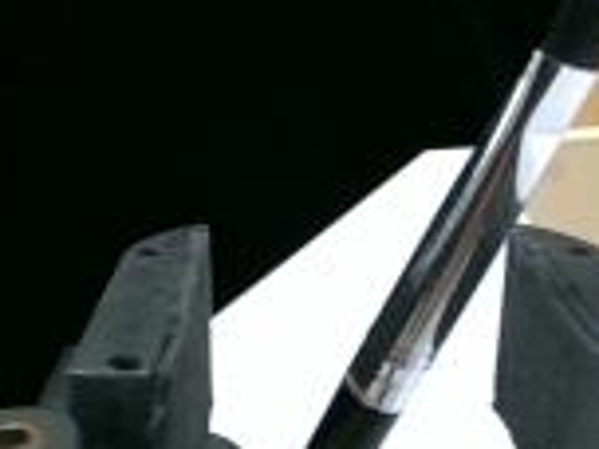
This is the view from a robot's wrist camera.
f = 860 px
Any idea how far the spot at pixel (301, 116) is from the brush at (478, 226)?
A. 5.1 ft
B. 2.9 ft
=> A
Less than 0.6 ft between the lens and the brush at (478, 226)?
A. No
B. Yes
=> B
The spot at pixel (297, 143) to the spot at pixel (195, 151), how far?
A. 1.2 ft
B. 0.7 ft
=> B
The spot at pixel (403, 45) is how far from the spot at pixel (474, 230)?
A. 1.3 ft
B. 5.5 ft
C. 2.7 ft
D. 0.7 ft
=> B
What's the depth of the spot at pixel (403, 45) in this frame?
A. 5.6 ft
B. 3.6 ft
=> A
